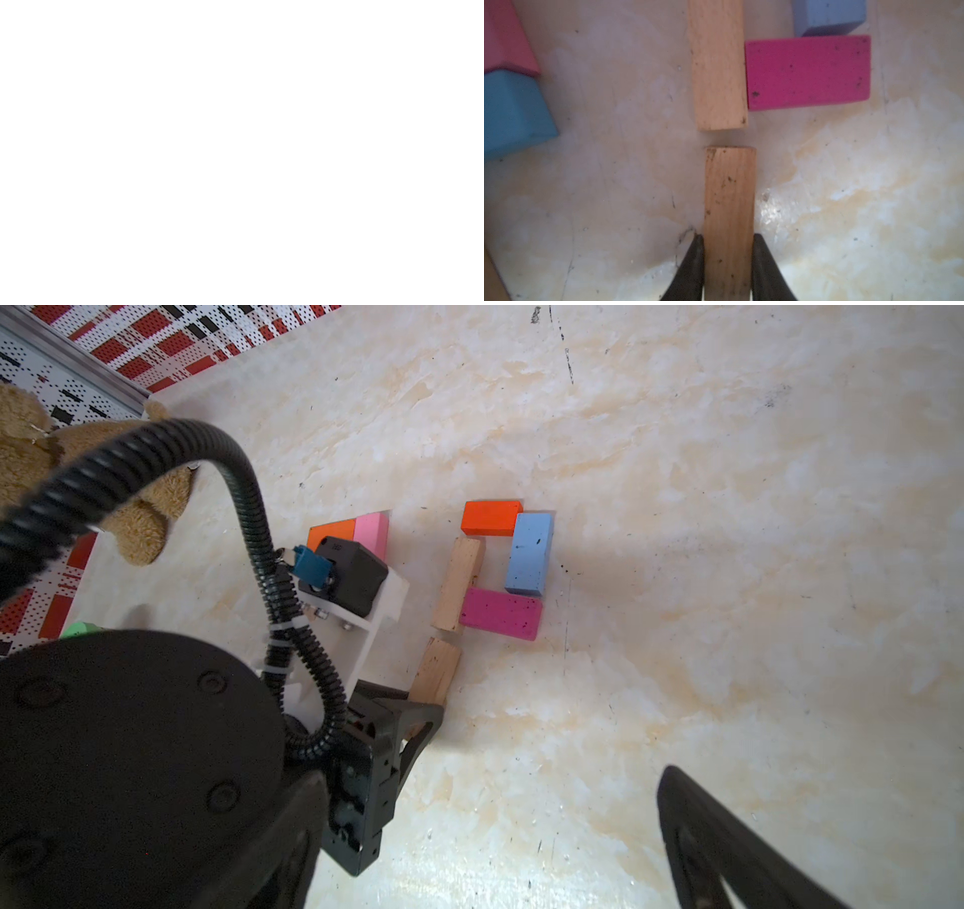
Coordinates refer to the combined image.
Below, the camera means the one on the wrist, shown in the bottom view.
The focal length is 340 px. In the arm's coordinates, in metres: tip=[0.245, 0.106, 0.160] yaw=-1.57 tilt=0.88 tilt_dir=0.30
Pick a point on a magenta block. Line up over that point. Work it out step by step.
Magenta block: pixel (498, 614)
Spot straight below the gripper: (561, 762)
Offset right in the picture ≈ -0.039 m
Offset up in the picture ≈ 0.097 m
Picture right, in the arm's axes = (cos(yaw), sin(yaw)) = (cos(-1.57), sin(-1.57)) = (0.001, -1.000)
Picture up, in the arm's axes = (-sin(yaw), cos(yaw)) = (1.000, 0.001)
Move = offset right × picture right + offset up × picture up = -0.039 × (0.001, -1.000) + 0.097 × (1.000, 0.001) = (0.097, 0.039) m
Goal = tip + move = (0.245, 0.106) + (0.097, 0.039) = (0.342, 0.145) m
Distance to move = √(0.097² + 0.039²) = 0.105 m
Lined up to begin with (within 0.02 m)? 0.105 ≥ 0.02, so no
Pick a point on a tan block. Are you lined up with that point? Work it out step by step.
Tan block: pixel (459, 585)
Spot straight below the gripper: (561, 762)
Offset right in the picture ≈ -0.072 m
Offset up in the picture ≈ 0.124 m
Picture right, in the arm's axes = (cos(yaw), sin(yaw)) = (cos(-1.57), sin(-1.57)) = (0.001, -1.000)
Picture up, in the arm's axes = (-sin(yaw), cos(yaw)) = (1.000, 0.001)
Move = offset right × picture right + offset up × picture up = -0.072 × (0.001, -1.000) + 0.124 × (1.000, 0.001) = (0.124, 0.072) m
Goal = tip + move = (0.245, 0.106) + (0.124, 0.072) = (0.369, 0.178) m
Distance to move = √(0.124² + 0.072²) = 0.143 m
Lined up (within 0.02 m)? 0.143 ≥ 0.02, so no
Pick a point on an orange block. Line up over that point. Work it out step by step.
Orange block: pixel (491, 516)
Spot straight below the gripper: (561, 762)
Offset right in the picture ≈ -0.044 m
Offset up in the picture ≈ 0.178 m
Picture right, in the arm's axes = (cos(yaw), sin(yaw)) = (cos(-1.57), sin(-1.57)) = (0.001, -1.000)
Picture up, in the arm's axes = (-sin(yaw), cos(yaw)) = (1.000, 0.001)
Move = offset right × picture right + offset up × picture up = -0.044 × (0.001, -1.000) + 0.178 × (1.000, 0.001) = (0.178, 0.044) m
Goal = tip + move = (0.245, 0.106) + (0.178, 0.044) = (0.423, 0.150) m
Distance to move = √(0.178² + 0.044²) = 0.183 m
Lined up to begin with (within 0.02 m)? 0.183 ≥ 0.02, so no
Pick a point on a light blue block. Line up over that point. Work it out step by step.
Light blue block: pixel (530, 553)
Spot straight below the gripper: (561, 762)
Offset right in the picture ≈ -0.012 m
Offset up in the picture ≈ 0.140 m
Picture right, in the arm's axes = (cos(yaw), sin(yaw)) = (cos(-1.57), sin(-1.57)) = (0.001, -1.000)
Picture up, in the arm's axes = (-sin(yaw), cos(yaw)) = (1.000, 0.001)
Move = offset right × picture right + offset up × picture up = -0.012 × (0.001, -1.000) + 0.140 × (1.000, 0.001) = (0.140, 0.012) m
Goal = tip + move = (0.245, 0.106) + (0.140, 0.012) = (0.385, 0.118) m
Distance to move = √(0.140² + 0.012²) = 0.141 m
Lined up to begin with (within 0.02 m)? 0.141 ≥ 0.02, so no
